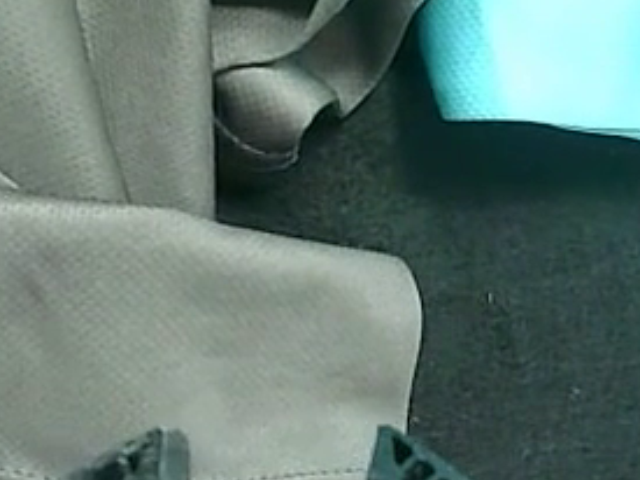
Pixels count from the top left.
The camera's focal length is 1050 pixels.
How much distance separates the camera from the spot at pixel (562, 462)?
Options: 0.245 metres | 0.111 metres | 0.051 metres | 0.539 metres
0.245 metres
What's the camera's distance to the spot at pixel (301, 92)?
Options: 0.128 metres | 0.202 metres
0.202 metres
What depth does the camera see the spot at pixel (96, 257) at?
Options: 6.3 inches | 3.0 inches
6.3 inches
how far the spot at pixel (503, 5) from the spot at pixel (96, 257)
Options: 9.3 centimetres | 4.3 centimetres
9.3 centimetres
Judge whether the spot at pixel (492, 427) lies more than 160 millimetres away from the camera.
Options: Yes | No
Yes
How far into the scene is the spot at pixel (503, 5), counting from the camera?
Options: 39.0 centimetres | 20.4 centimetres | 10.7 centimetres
20.4 centimetres
